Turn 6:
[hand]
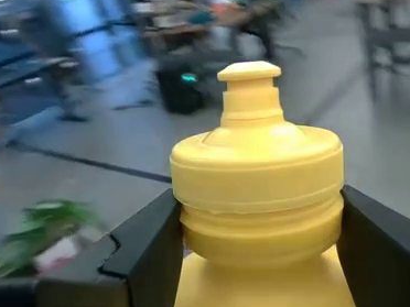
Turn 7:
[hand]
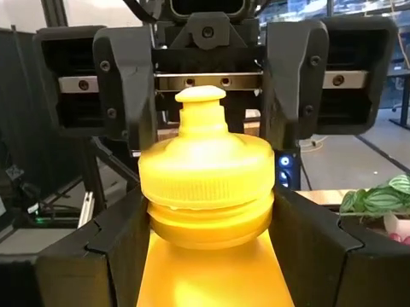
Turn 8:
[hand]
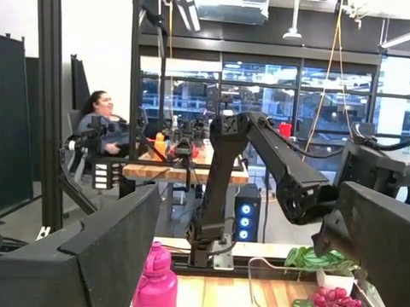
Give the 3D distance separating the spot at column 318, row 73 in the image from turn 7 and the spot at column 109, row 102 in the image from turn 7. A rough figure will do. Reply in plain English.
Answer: ~0.1m
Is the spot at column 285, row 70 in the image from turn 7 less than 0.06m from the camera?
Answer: no
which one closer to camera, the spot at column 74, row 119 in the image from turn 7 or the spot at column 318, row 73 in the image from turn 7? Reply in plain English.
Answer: The spot at column 318, row 73 in the image from turn 7 is nearer the lens.
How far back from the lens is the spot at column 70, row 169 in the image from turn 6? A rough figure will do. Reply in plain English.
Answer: About 3.4m from the camera.
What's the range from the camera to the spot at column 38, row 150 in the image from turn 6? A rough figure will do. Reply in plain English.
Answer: Its depth is about 4.2m.
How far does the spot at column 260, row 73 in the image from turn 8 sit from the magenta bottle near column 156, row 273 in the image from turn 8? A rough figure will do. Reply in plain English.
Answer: My estimate is 4.3m.
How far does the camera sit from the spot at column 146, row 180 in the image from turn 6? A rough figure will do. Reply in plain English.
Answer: It's roughly 2.8m from the lens.
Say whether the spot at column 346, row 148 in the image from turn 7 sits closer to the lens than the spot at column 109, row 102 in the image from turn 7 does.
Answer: no
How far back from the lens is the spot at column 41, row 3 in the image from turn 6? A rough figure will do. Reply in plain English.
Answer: Close to 4.4m.
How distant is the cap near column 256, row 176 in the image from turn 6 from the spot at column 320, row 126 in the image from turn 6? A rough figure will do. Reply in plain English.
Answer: Estimated: 2.8m.
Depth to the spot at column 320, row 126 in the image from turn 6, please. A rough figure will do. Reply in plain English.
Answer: Depth: 2.8m.
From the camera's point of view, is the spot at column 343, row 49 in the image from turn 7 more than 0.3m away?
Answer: no
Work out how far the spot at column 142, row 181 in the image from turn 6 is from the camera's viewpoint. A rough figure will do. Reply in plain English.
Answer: Roughly 2.8m from the viewpoint.
